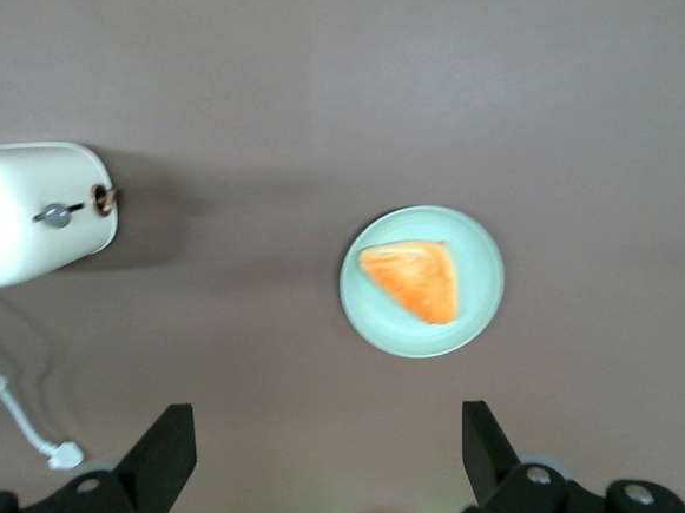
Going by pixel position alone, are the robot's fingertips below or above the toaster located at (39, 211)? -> The robot's fingertips appear below the toaster located at (39, 211) in the image.
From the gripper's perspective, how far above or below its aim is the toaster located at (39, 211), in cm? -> I'd say 5 centimeters up.
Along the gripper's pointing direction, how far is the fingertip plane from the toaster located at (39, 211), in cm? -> 28 centimeters ahead.
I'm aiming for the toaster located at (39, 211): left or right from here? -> Left!
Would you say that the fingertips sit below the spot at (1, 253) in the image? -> Yes.
